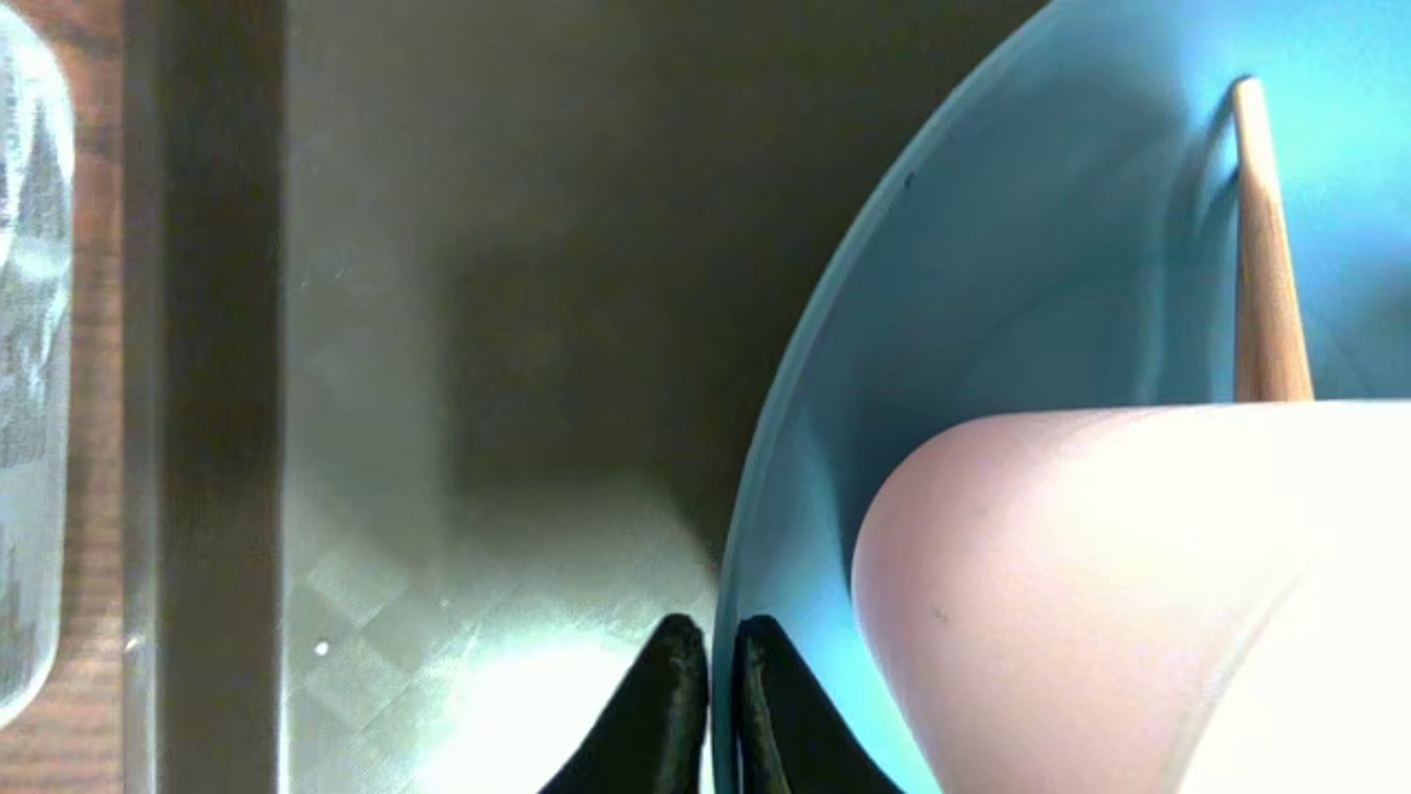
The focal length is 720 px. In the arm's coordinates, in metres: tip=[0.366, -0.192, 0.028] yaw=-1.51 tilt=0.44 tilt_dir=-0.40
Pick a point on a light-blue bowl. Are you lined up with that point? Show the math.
Light-blue bowl: at (1026, 294)
Where the gripper would land: (667, 576)
Gap right in the picture: about 0.058 m
Gap up in the picture: about 0.051 m
Picture right, in the arm's axes = (cos(yaw), sin(yaw)) = (cos(-1.51), sin(-1.51)) = (0.061, -0.998)
Picture up, in the arm's axes = (-sin(yaw), cos(yaw)) = (0.998, 0.061)
Move = gap right * picture right + gap up * picture up = 0.058 * (0.061, -0.998) + 0.051 * (0.998, 0.061) = (0.054, -0.055) m
Goal = tip + move = (0.366, -0.192) + (0.054, -0.055) = (0.420, -0.247) m
Length of the move = sqrt(0.054^2 + (-0.055)^2) = 0.077 m
Lined up (within 0.02 m)? 0.077 >= 0.02, so no
